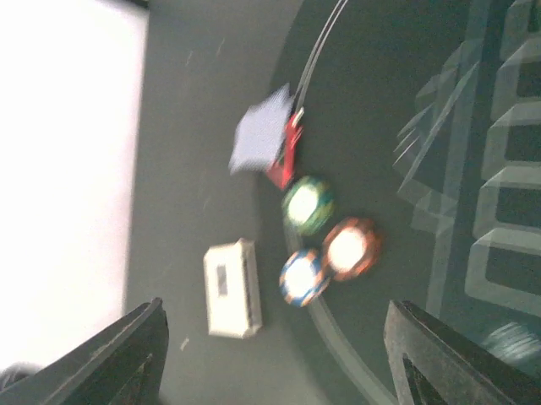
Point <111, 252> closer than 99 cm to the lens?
Yes.
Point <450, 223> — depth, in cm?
20.9
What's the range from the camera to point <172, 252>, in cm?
49.9
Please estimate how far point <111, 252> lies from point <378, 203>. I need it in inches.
24.3
